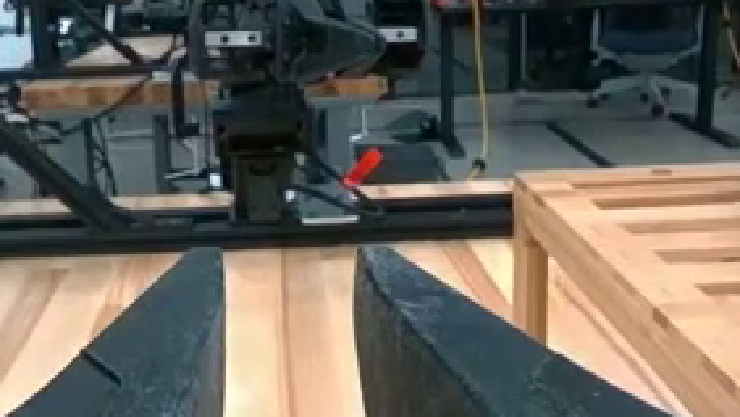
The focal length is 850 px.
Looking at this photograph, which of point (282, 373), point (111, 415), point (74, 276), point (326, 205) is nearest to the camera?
point (111, 415)

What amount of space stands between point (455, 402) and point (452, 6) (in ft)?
15.419

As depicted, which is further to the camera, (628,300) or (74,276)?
(74,276)

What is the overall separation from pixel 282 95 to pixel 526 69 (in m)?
4.498

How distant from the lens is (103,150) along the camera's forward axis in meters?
1.955

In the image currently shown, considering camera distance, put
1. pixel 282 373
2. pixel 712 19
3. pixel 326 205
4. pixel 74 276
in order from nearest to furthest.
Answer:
pixel 282 373
pixel 74 276
pixel 326 205
pixel 712 19

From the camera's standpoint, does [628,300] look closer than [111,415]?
No

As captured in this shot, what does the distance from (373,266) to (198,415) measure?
1.35 inches

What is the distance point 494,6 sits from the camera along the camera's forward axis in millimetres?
4375

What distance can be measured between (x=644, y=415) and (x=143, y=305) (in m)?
0.046

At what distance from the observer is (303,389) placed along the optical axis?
0.537m

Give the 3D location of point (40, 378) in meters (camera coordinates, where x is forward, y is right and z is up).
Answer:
(0.540, -0.216, -0.112)

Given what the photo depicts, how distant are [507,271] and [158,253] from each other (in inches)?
12.11

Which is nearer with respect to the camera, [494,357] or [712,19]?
[494,357]

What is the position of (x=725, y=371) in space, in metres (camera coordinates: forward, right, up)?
(0.210, 0.078, -0.036)

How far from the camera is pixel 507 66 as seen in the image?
507.1 cm

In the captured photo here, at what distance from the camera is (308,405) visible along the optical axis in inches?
20.48

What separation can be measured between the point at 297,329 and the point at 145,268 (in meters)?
0.190

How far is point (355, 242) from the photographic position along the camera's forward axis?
79.8cm

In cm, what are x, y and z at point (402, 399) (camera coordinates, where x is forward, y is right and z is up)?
(9.1, 0.3, -1.9)

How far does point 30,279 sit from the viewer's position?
2.330 ft

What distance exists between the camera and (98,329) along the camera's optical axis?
2.024 feet

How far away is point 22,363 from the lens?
22.03 inches
